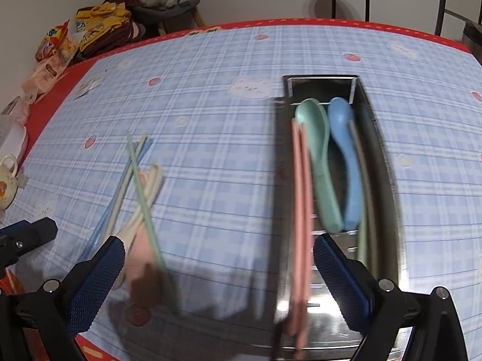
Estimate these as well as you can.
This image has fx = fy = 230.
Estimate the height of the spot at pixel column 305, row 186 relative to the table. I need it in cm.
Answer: Approximately 1.5 cm
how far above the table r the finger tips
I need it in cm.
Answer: Approximately 8.2 cm
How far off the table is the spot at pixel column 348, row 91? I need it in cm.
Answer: Approximately 2.3 cm
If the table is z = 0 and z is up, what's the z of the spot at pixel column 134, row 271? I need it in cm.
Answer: Approximately 1.7 cm
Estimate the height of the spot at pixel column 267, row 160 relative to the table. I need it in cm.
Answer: Approximately 0.0 cm
